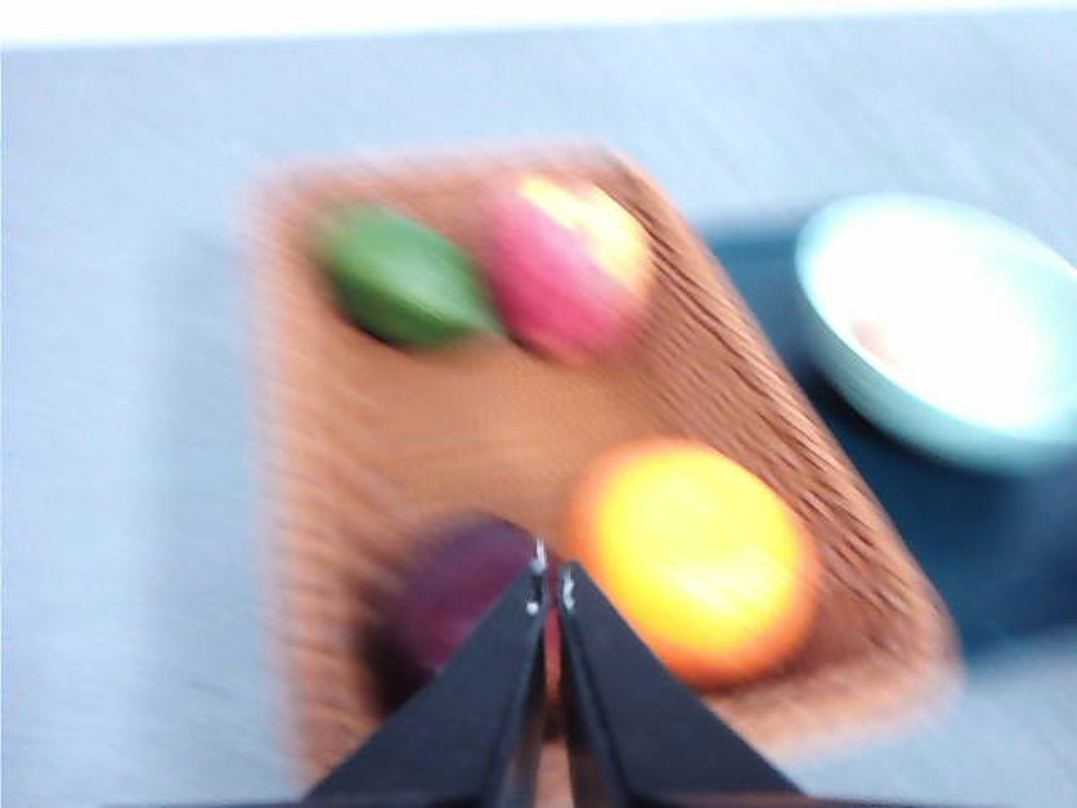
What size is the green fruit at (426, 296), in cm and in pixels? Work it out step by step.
Real size ≈ 10.2 cm
Edges: (316, 235), (493, 333)
Apparent size = √((493 - 316)² + (333 - 235)²) = 202 px
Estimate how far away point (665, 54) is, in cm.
67.1
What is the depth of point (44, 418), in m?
0.352
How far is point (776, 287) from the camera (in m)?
0.456
